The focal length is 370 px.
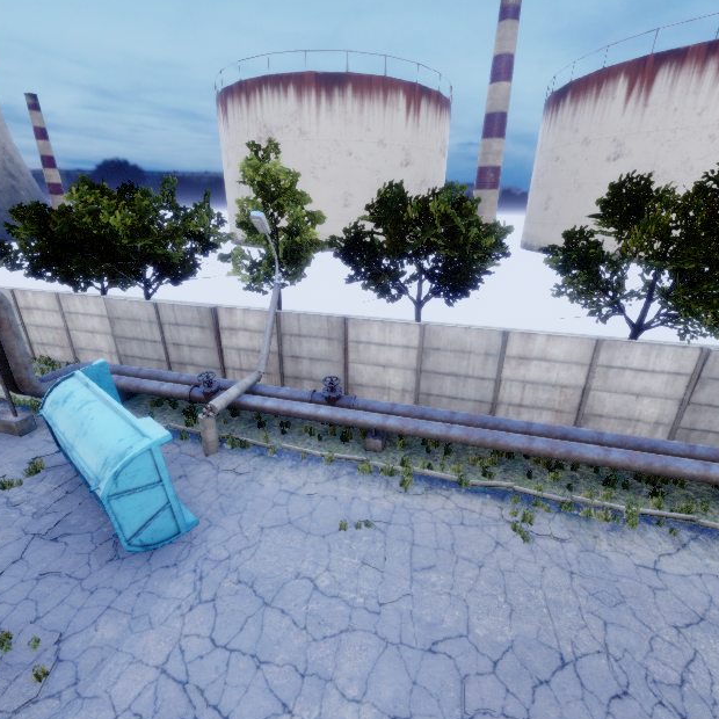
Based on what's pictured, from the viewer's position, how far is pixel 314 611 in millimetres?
7422

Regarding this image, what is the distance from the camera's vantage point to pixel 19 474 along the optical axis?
11.0 metres

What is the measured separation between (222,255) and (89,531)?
1461 centimetres

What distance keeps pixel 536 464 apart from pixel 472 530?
3.95 meters

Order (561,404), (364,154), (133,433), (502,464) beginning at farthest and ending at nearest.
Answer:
(364,154)
(561,404)
(502,464)
(133,433)

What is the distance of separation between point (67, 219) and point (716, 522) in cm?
2582

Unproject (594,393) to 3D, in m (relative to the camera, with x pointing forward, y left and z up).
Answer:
(12.92, -8.15, -1.20)

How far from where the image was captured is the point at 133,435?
8438mm

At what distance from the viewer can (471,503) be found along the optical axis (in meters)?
10.3

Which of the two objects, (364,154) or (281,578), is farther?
(364,154)

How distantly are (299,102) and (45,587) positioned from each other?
8047 cm

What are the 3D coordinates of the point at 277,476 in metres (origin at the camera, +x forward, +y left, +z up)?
(11.27, 2.50, -3.57)

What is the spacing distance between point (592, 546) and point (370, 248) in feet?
43.0

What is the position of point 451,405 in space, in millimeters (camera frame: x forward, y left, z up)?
(14460, -3595, -1801)

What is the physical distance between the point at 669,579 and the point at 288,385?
43.6 ft

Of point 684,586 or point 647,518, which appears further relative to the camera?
point 647,518

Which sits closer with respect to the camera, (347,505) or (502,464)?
(347,505)

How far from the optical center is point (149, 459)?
8.04m

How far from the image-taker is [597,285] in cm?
1387

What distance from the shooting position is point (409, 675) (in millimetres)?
6412

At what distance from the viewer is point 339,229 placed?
76.6 meters

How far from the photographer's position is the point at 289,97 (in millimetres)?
69146

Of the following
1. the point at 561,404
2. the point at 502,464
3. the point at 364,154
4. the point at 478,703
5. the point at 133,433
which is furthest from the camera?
the point at 364,154
